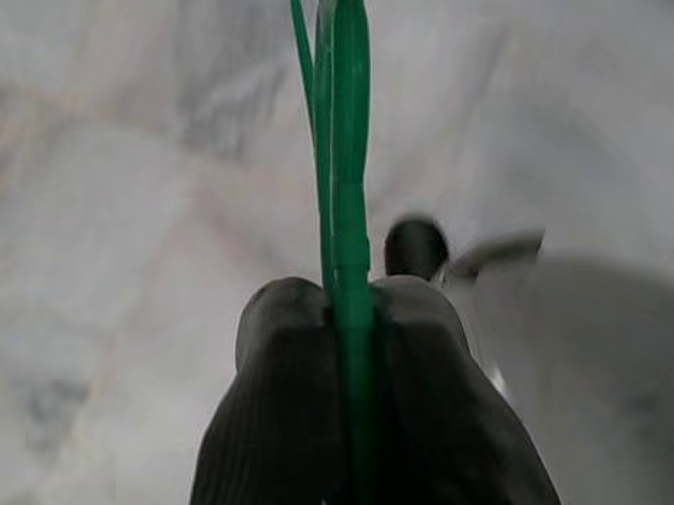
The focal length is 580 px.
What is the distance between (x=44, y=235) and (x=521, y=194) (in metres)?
0.532

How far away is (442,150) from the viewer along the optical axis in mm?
639

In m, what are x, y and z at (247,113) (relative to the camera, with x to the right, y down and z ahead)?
(-0.099, -0.152, 0.631)

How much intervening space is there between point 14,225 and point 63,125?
0.413 feet

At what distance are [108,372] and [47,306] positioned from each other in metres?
0.103

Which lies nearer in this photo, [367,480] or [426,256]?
[367,480]

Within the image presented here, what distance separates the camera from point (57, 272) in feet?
2.086

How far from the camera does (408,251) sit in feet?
2.078

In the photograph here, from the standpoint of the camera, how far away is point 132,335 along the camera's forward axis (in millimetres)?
644

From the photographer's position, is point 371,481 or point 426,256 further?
point 426,256

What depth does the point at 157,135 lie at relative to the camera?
629mm

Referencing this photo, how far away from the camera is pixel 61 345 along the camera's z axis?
2.110ft

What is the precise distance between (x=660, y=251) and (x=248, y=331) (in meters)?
0.683

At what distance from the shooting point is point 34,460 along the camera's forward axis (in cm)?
65.4

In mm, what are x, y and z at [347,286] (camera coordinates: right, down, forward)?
(1, 5, 79)

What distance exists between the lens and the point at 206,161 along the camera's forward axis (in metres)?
0.633

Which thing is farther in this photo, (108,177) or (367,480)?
(108,177)

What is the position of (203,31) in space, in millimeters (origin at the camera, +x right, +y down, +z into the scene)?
(-145, -240, 624)

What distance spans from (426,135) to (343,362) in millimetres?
589

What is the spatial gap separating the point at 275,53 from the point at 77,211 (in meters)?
0.281

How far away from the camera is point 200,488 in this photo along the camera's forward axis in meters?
0.059
